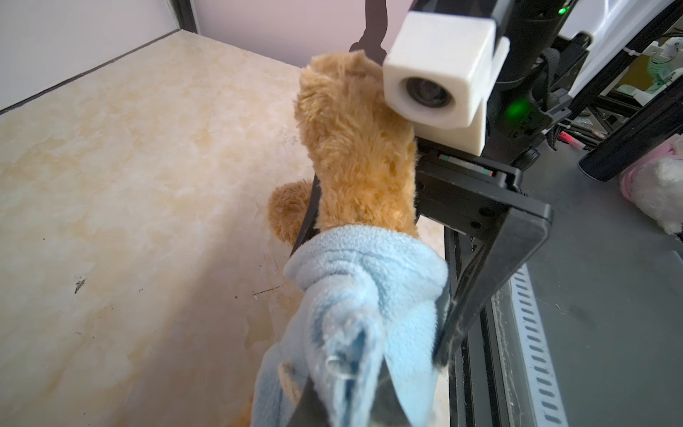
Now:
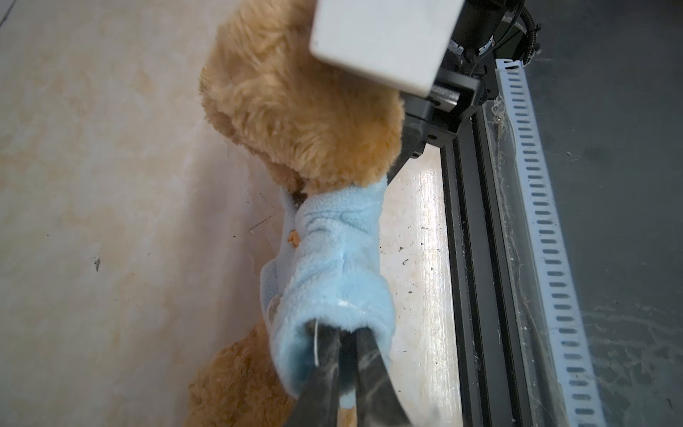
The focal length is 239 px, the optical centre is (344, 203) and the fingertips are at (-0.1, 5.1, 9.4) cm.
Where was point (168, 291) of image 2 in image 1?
[142, 340]
